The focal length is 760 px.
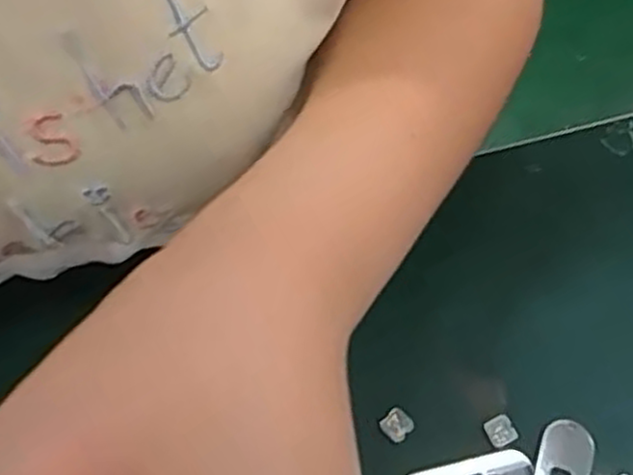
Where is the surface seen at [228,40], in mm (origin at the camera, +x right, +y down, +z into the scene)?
(-24, -56, 217)

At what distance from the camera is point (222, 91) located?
0.222 m

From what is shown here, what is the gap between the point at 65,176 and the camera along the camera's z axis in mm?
225

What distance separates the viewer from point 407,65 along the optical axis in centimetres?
23.7

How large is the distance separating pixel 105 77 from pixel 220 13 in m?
0.035

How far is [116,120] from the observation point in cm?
21.3

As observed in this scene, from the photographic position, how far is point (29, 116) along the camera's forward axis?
0.686 feet

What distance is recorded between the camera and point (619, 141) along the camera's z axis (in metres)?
0.332

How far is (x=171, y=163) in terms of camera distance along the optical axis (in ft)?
0.749

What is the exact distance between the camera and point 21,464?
131mm

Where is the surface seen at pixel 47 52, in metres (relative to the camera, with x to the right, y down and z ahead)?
(-0.067, -0.047, 0.198)

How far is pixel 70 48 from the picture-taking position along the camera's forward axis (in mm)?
197

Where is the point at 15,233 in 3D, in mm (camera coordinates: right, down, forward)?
(-92, -2, 244)

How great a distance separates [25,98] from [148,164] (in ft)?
0.122

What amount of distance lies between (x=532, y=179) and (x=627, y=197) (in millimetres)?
42
